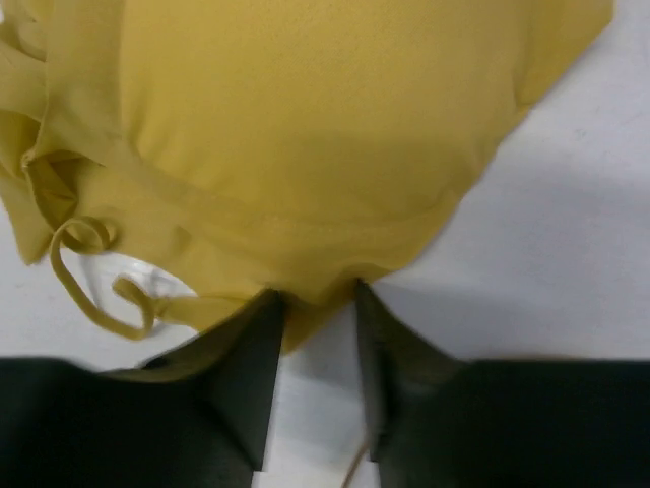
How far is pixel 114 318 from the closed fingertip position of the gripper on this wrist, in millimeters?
88

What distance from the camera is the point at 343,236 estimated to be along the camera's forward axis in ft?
0.432

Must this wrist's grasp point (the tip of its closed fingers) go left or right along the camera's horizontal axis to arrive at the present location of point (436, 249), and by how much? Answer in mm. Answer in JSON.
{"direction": "right", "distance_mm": 43}

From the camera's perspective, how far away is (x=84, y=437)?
0.035 meters

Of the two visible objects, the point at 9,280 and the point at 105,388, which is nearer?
the point at 105,388

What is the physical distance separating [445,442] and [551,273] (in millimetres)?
126

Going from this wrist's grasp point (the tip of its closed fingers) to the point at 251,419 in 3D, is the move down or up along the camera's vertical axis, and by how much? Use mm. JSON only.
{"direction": "down", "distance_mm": 19}

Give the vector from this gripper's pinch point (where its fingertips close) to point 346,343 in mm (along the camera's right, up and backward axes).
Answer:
(11, -21, -5)

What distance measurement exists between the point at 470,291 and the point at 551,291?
0.093ft

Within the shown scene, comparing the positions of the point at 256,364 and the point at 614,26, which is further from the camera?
the point at 614,26

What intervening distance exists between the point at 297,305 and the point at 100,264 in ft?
0.279

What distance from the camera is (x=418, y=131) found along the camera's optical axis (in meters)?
0.110

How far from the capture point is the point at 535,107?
0.133m

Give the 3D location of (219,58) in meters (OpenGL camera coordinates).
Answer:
(-0.030, 0.048, -0.104)

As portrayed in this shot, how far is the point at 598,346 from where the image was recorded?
0.467 feet

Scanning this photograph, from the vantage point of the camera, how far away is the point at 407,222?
0.434 ft

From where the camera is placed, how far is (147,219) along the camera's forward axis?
153 millimetres

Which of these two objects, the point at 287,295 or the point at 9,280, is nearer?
the point at 287,295

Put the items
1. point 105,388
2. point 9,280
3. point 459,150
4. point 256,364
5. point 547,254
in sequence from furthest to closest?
point 9,280, point 547,254, point 459,150, point 256,364, point 105,388

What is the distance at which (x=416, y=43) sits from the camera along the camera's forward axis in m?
0.099

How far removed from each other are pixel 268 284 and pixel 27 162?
93mm

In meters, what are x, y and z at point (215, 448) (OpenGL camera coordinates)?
(-0.019, -0.033, -0.063)

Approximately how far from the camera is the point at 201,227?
0.137 meters

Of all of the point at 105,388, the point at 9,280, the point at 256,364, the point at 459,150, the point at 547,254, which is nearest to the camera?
the point at 105,388

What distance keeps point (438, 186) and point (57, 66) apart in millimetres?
115

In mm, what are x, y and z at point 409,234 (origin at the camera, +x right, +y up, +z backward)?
(26, 3, -135)

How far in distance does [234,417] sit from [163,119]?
8.5cm
